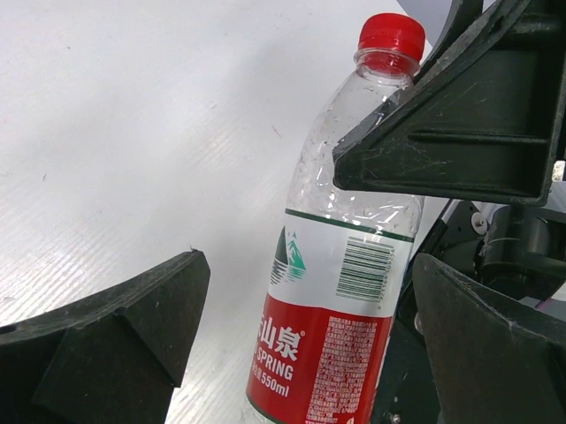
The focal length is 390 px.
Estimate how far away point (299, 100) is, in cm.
41.9
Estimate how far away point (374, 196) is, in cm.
16.0
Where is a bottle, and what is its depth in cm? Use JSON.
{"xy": [342, 252], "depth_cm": 15.4}
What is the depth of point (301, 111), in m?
0.42
